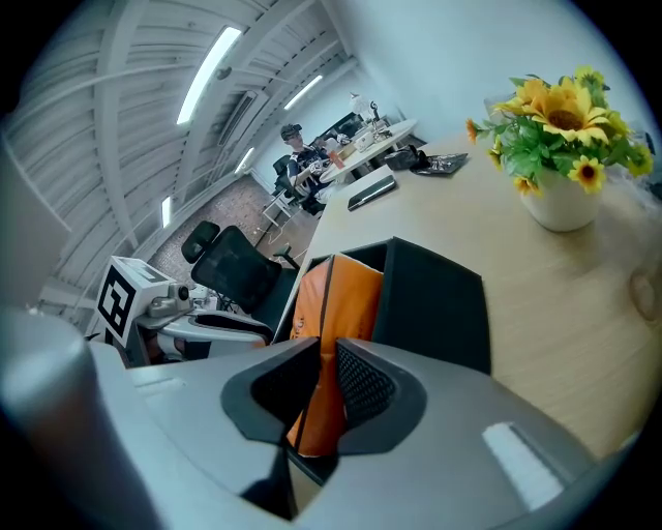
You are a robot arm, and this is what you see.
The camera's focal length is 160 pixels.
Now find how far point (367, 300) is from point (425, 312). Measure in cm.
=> Roughly 4.8 cm.
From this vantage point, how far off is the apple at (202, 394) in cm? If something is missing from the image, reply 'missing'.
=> missing
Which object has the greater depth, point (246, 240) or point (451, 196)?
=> Point (246, 240).
